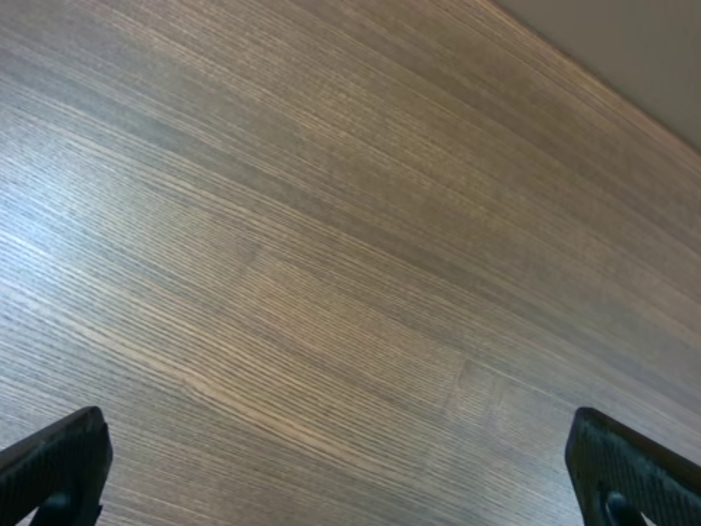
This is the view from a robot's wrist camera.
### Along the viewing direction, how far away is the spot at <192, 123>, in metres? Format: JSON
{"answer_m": 0.304}

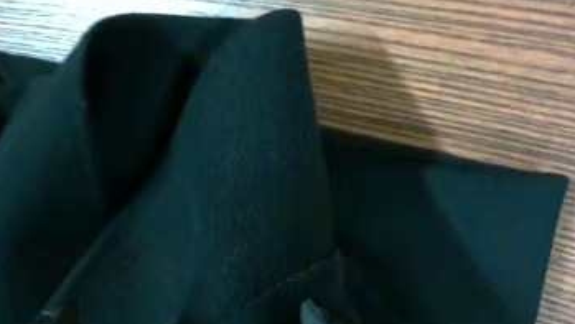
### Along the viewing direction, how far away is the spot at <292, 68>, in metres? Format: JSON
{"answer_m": 0.110}

